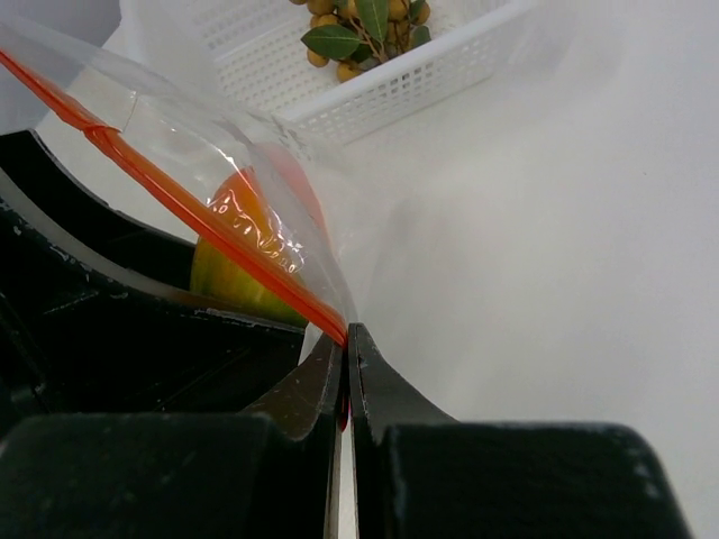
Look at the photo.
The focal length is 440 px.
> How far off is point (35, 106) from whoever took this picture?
Around 573 millimeters
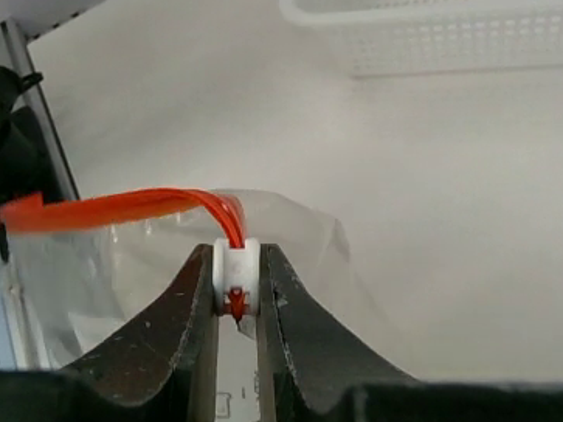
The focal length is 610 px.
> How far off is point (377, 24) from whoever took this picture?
Around 465 millimeters
